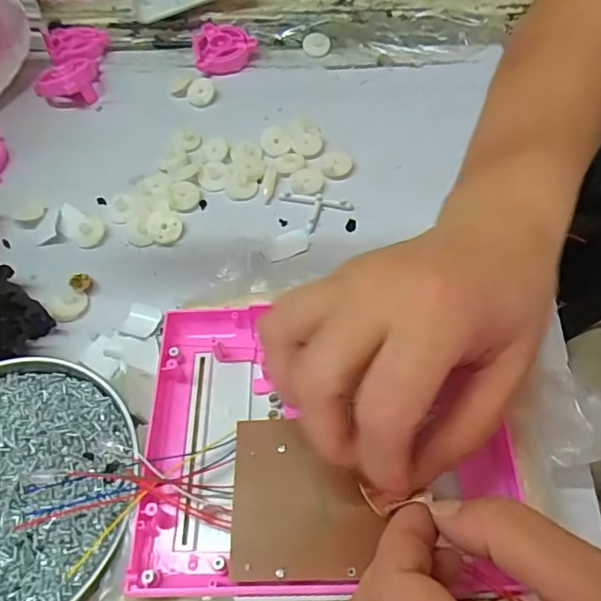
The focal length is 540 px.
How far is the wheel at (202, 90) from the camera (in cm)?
44.9
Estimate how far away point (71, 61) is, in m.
0.454
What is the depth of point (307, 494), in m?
0.232
